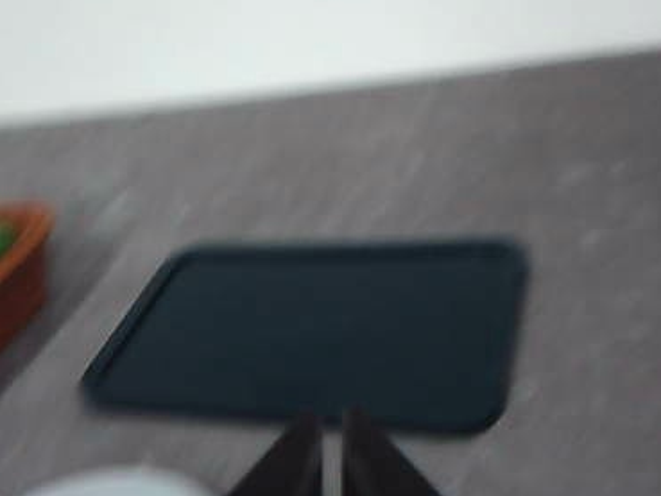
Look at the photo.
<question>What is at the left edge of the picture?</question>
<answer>It is an orange-brown, bowl-like container with something green inside.</answer>
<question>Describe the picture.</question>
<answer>A blurry view of a grey surface with a dark rectangular tray in the middle, part of an orange-brown container at the left, a white rounded object at the bottom left, and black gripper fingers at the bottom.</answer>
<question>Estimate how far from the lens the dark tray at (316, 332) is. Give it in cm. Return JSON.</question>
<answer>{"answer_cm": 49.8}</answer>
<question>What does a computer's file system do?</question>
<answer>It organizes how files are stored and found on a drive.</answer>
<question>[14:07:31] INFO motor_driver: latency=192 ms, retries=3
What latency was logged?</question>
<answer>192 ms</answer>
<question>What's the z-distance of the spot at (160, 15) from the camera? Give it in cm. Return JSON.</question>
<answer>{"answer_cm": 80.5}</answer>
